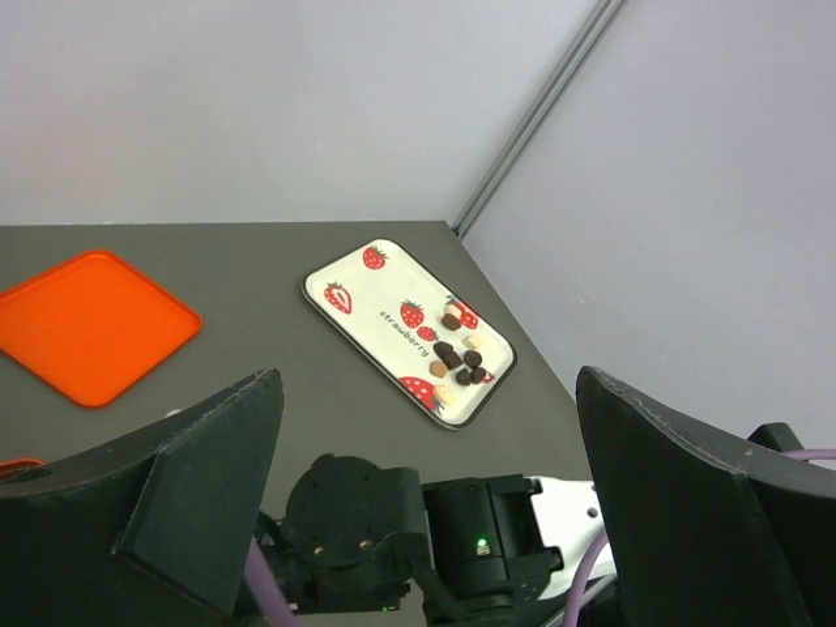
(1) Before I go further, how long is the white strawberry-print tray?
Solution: 35cm
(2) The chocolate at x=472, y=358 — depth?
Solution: 88cm
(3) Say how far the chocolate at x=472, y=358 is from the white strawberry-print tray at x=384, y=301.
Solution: 18cm
